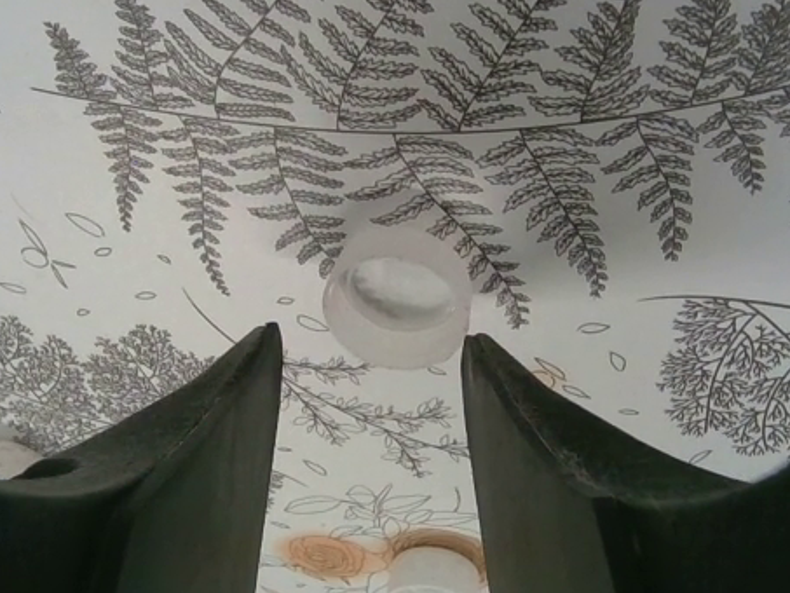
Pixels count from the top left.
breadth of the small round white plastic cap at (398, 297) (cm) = 4
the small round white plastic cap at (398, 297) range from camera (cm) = 16
